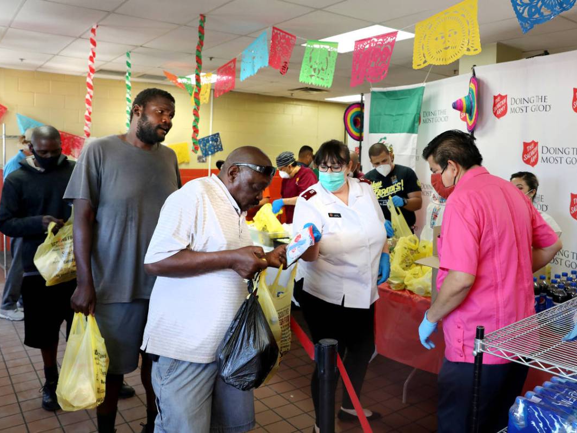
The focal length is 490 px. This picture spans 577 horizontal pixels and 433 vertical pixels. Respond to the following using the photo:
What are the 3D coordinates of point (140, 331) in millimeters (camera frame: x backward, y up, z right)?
(-2389, -559, -718)

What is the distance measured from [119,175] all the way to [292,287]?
0.95 metres

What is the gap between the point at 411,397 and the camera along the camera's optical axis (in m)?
3.37

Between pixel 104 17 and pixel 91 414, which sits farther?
pixel 104 17

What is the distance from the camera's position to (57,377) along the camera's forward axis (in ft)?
10.5

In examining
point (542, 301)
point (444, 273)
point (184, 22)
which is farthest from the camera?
point (184, 22)

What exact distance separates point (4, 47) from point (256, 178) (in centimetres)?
658

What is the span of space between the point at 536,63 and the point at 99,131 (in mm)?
7499

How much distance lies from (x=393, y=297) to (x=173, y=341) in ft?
5.94

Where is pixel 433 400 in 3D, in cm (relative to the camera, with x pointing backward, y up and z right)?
(-332, -126, 99)

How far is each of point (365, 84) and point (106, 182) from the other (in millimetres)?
7375

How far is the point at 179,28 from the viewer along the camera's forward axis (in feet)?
18.4

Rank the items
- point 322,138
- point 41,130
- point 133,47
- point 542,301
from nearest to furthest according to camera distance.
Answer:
point 542,301 → point 41,130 → point 133,47 → point 322,138

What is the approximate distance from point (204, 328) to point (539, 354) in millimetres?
1017

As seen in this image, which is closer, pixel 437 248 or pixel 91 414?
pixel 437 248

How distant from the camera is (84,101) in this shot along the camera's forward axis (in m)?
8.94

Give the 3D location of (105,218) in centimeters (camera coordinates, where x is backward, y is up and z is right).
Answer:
(-227, -1, -84)

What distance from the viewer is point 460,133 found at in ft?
6.73

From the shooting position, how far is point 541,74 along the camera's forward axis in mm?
4244

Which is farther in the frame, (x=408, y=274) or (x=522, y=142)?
(x=522, y=142)

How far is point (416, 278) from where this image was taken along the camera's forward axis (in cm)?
308

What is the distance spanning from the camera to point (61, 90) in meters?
8.69

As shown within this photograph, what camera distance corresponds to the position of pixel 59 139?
122 inches
